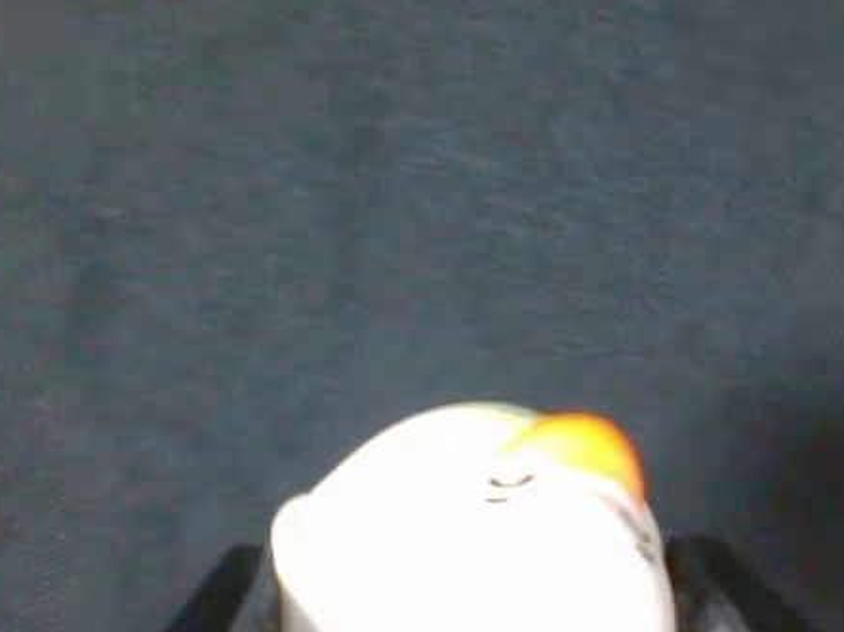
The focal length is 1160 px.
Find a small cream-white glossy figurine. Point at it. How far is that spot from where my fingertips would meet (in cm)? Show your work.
Where the fingertips would meet: pixel (458, 620), depth ≈ 12.0 cm
Small cream-white glossy figurine: pixel (479, 613), depth ≈ 10.2 cm
Forward = object depth − fingertip depth = 10.2 − 12.0 = -1.8 cm
Right of the fingertips ≈ 0.1 cm
Down from the fingertips ≈ -0.5 cm
Total distance = √(forward² + right² + down²) = √((-1.8)² + 0.1² + (-0.5)²) = 1.9 cm
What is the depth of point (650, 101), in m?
0.26
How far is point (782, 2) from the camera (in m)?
0.25
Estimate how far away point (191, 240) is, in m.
0.28
